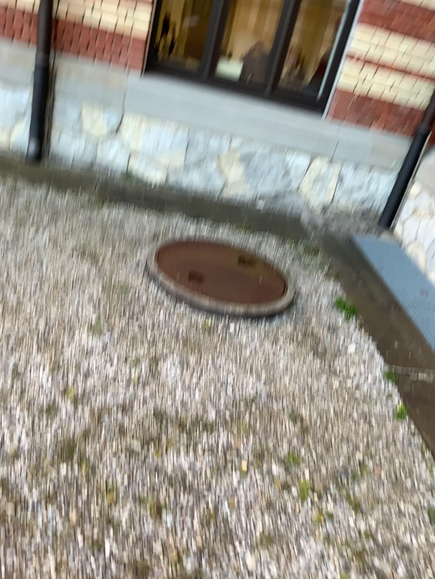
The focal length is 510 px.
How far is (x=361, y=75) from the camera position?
14.6 feet

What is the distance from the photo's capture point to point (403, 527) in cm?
196

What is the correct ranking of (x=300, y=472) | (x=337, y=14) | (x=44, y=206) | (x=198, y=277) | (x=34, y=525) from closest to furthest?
(x=34, y=525) < (x=300, y=472) < (x=198, y=277) < (x=44, y=206) < (x=337, y=14)

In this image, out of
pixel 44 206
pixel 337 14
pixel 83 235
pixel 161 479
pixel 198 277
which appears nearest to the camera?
pixel 161 479

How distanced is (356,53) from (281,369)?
311cm

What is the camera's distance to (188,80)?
180 inches

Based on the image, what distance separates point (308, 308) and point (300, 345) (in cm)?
48

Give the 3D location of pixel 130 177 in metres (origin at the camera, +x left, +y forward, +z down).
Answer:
(0.78, 4.58, -1.00)

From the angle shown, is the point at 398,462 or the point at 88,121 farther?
the point at 88,121

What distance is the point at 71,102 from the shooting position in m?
4.28

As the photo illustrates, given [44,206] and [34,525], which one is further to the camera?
[44,206]

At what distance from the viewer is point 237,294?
10.3 feet

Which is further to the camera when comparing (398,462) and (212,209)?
(212,209)

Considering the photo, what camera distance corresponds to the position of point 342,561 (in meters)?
1.76

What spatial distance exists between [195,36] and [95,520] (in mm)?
4074

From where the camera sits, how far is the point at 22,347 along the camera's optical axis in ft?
7.73

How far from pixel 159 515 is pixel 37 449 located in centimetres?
51

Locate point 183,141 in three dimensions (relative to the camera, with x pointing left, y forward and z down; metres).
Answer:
(0.30, 4.49, -1.31)

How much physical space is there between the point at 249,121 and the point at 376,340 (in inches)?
92.6

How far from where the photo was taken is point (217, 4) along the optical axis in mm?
4317

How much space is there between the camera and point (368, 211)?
488 cm

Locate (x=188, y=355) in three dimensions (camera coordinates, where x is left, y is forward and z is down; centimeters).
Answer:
(14, 258, 33)

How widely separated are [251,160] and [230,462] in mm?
3196
